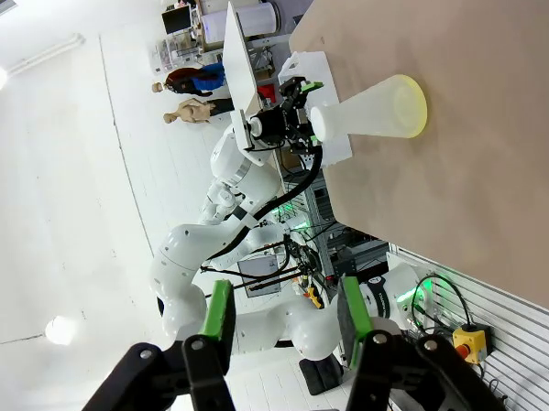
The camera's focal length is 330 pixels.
### Depth estimate for the flask at (367, 115), please. No need to be exact.
0.43 m

### Can you see whether the point at (346, 247) or the point at (356, 150) is farther from the camera?
The point at (346, 247)

### Estimate the camera's range to the point at (351, 1). No need to be exact.
0.54 m

### How far does the camera sit from the point at (543, 270)? No need to be exact.
0.30 m

### What distance separates the flask at (367, 115) from the point at (346, 247)? No need to be exact.
1.95 m

